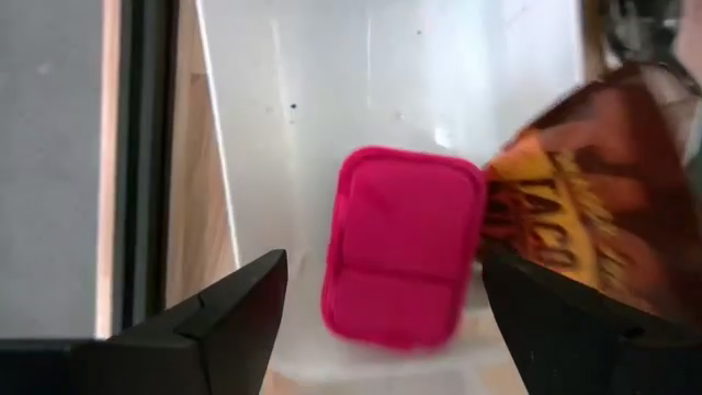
Measured across, the pink packet seen at 404,247 comes to 0.046 metres.
The range from the camera to the pink packet seen at 404,247 is 0.114 metres.
From one end to the other, the pink packet seen at 404,247 is roughly 0.065 metres.
Measured in 3D, the distance from the pink packet seen at 404,247 to the white container seen at 285,110 is 0.120 metres.
The depth of the white container seen at 285,110 is 0.199 metres.
